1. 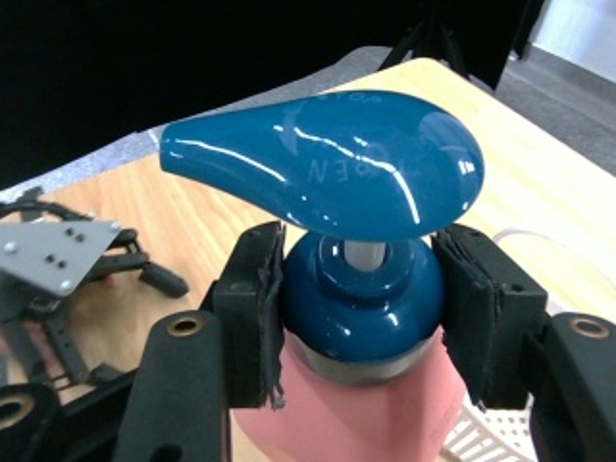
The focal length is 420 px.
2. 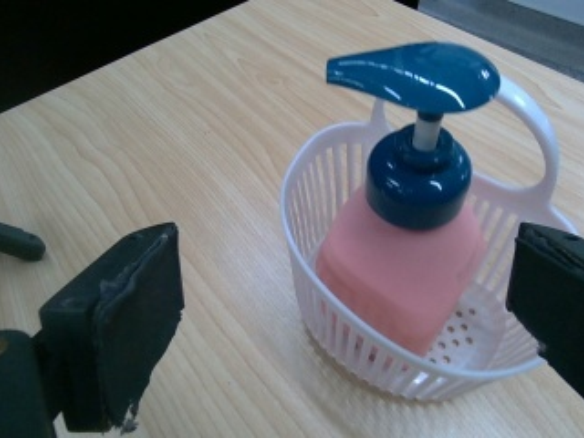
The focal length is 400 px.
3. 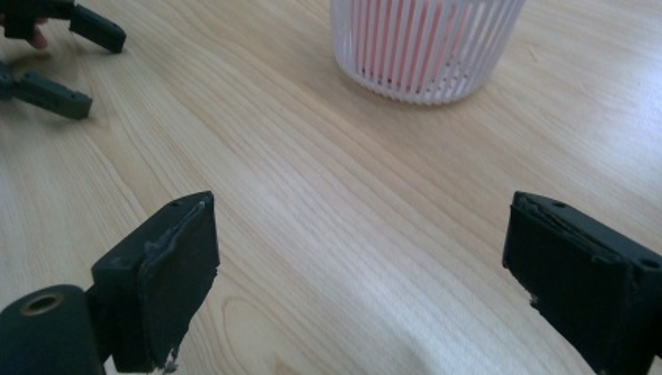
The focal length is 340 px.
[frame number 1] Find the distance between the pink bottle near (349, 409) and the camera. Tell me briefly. I'd say 3.4 in.
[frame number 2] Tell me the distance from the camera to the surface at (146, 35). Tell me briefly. Looks like 49.3 in.
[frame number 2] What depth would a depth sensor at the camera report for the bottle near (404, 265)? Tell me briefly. 6.1 in, roughly.
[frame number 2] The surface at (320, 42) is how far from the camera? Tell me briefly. 17.1 in, roughly.
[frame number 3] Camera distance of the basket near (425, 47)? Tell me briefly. Around 7.8 in.
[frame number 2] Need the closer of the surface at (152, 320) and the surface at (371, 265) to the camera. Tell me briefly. the surface at (152, 320)
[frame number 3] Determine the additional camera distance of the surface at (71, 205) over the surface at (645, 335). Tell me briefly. That's about 6.1 in.
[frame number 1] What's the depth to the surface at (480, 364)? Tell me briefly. 3.0 in, roughly.
